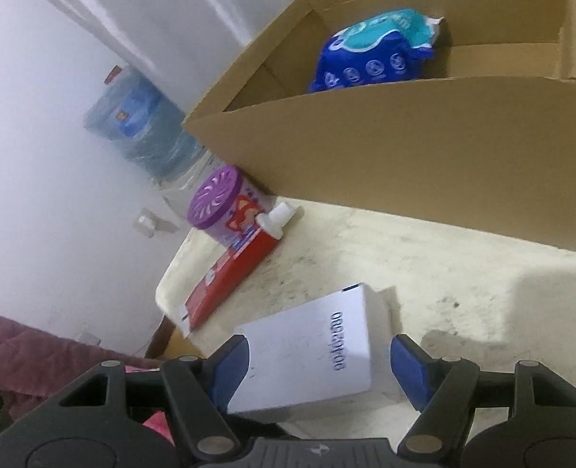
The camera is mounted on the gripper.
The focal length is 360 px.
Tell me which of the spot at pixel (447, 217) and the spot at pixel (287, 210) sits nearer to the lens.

the spot at pixel (447, 217)

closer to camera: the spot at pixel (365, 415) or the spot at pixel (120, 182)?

the spot at pixel (365, 415)

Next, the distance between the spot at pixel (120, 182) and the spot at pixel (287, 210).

104.3 centimetres

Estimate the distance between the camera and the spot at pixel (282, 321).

17.8 centimetres

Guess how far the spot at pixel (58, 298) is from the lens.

106.1 centimetres

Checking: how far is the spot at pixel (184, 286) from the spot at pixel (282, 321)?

22.1 centimetres

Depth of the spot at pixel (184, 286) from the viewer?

37.0 centimetres

